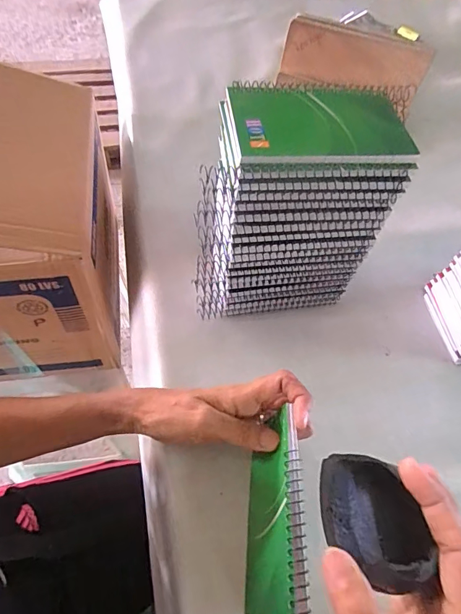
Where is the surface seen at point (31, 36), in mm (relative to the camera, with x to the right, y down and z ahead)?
(-937, -1269, 1815)

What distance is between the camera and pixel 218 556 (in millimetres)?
350

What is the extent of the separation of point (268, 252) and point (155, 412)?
16.3 centimetres

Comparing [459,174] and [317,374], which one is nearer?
[317,374]

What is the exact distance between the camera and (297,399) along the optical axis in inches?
12.53

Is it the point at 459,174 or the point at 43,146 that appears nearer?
the point at 43,146

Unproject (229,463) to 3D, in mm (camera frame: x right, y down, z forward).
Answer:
(-2, 131, 360)

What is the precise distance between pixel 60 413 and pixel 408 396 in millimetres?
321

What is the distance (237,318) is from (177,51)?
1.686 feet

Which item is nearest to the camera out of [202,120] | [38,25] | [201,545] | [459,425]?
[201,545]

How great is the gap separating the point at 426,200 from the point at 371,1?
564mm

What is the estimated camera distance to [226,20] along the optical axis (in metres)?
0.733

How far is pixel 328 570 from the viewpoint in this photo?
216mm

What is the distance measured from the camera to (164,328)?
42.9cm

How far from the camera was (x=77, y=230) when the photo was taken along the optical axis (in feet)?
1.364

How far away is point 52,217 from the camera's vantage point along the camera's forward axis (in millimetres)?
409

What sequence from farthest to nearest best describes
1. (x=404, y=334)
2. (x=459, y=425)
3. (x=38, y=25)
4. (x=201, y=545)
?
1. (x=38, y=25)
2. (x=404, y=334)
3. (x=459, y=425)
4. (x=201, y=545)

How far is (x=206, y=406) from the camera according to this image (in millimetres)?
318

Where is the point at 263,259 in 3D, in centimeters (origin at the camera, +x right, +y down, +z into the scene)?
(2.9, -4.3, 36.6)

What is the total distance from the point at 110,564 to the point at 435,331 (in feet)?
1.360

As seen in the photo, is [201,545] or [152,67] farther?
[152,67]

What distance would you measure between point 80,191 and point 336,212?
0.910 feet

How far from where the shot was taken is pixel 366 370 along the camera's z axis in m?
0.428
